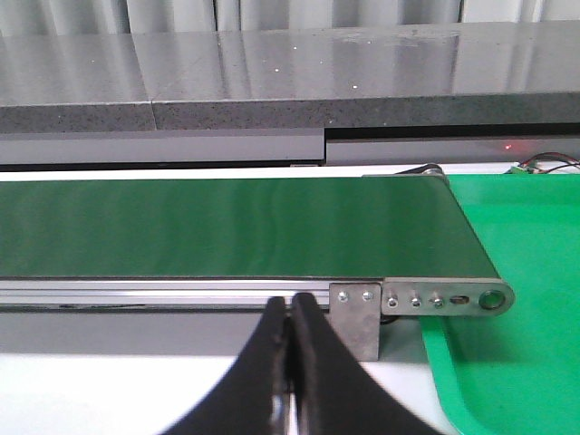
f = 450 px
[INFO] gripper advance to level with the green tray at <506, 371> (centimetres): 14.7
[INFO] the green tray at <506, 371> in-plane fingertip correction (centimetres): right 14.2 / down 13.7
